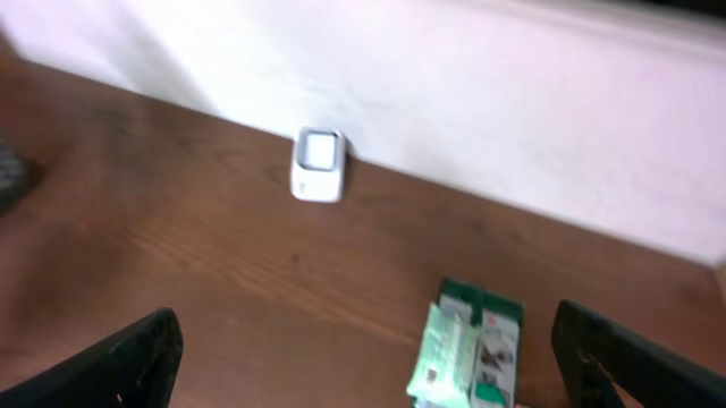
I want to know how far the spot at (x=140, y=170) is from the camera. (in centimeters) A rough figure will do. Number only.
72

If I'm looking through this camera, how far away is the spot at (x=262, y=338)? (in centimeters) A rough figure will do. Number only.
55

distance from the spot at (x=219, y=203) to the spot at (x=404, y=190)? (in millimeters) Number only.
362

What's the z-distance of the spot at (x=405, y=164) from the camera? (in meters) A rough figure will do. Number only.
0.77

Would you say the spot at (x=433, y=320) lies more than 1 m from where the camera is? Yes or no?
No

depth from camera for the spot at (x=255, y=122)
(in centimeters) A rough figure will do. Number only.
81

